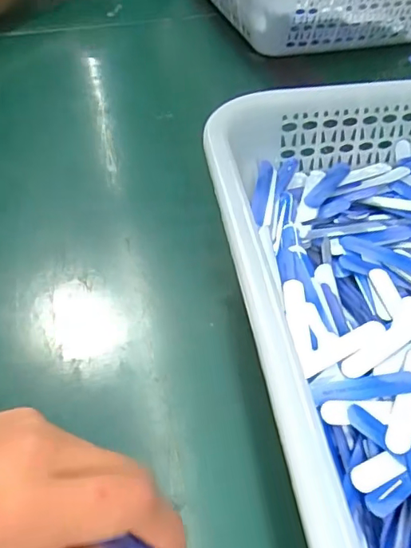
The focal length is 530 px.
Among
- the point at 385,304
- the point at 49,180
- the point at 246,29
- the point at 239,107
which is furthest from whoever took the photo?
the point at 246,29

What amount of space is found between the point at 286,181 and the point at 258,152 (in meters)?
0.024

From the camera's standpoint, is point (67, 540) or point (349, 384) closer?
point (67, 540)

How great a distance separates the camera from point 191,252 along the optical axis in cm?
34.9

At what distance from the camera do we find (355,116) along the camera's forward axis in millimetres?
324

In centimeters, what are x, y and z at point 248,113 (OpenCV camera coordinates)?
(2.5, -9.3, 30.9)

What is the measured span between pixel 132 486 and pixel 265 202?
18.1 cm

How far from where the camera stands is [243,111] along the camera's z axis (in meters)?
0.307

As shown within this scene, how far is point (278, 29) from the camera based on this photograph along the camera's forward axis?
0.494m

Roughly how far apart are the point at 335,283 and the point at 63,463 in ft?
0.529

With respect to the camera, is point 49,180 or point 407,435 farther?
point 49,180

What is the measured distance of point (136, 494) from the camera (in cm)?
17.9

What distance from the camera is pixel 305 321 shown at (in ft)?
0.860

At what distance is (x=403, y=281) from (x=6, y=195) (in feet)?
0.917

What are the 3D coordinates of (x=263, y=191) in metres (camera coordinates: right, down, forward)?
(0.034, -0.049, 0.313)

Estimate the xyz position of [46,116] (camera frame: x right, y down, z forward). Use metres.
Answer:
(-0.139, -0.139, 0.468)

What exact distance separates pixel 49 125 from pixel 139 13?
25.9 centimetres

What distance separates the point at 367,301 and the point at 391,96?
5.36 inches

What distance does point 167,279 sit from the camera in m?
0.337

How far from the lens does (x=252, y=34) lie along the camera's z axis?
1.663 feet

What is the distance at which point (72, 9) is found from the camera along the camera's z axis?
624 mm

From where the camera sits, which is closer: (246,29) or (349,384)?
(349,384)

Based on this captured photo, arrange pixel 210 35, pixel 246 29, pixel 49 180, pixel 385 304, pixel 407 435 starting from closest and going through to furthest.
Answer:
pixel 407 435 → pixel 385 304 → pixel 49 180 → pixel 246 29 → pixel 210 35
